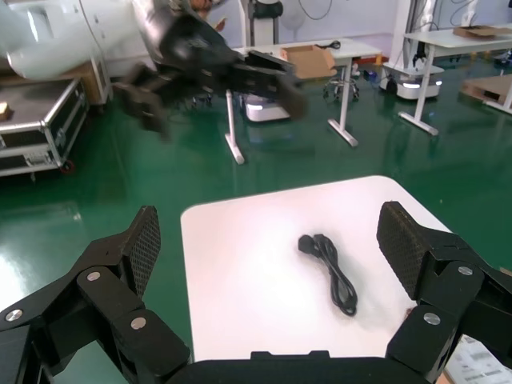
> Estimate the distance from the camera to the spot at pixel (126, 266). I need it in meters. Round it. Format: JSON
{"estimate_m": 0.1}
> Estimate the distance from the camera to the spot at pixel (270, 186). I need it in meters. Round it. Format: JSON
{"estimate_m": 2.1}
> Estimate the distance from the camera to the spot at pixel (432, 202). I need it in meters. Round it. Format: JSON
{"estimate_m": 1.9}
> Estimate the distance from the camera to the spot at pixel (273, 146). I need it in meters. Round it. Format: JSON
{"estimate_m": 2.5}
> Estimate the distance from the camera to the spot at pixel (117, 218). I need it in meters. Round it. Format: JSON
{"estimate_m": 1.9}
